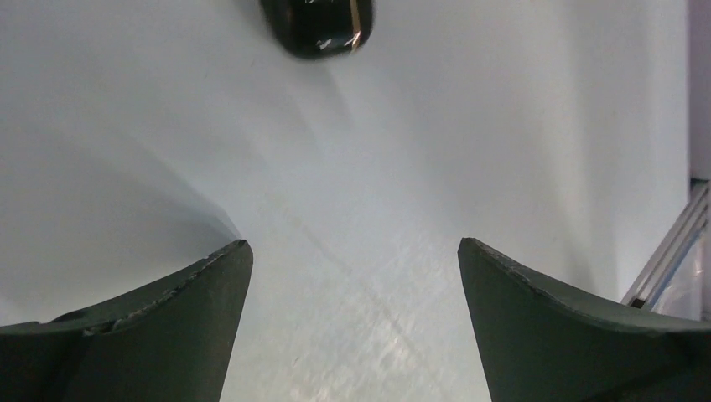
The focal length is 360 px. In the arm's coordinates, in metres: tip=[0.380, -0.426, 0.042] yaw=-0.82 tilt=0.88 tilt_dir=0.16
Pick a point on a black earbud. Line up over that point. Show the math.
Black earbud: pixel (322, 28)
Where the gripper would land: (323, 233)
Error right in the picture ≈ -0.009 m
Error up in the picture ≈ 0.084 m
Picture right, in the arm's axes = (cos(yaw), sin(yaw)) = (cos(-0.82), sin(-0.82)) = (0.682, -0.731)
Picture up, in the arm's axes = (-sin(yaw), cos(yaw)) = (0.731, 0.682)
Move = error right × picture right + error up × picture up = -0.009 × (0.682, -0.731) + 0.084 × (0.731, 0.682) = (0.055, 0.064) m
Goal = tip + move = (0.380, -0.426) + (0.055, 0.064) = (0.435, -0.362) m
Distance to move = √(0.055² + 0.064²) = 0.084 m
Lined up already (within 0.02 m)? 0.084 ≥ 0.02, so no
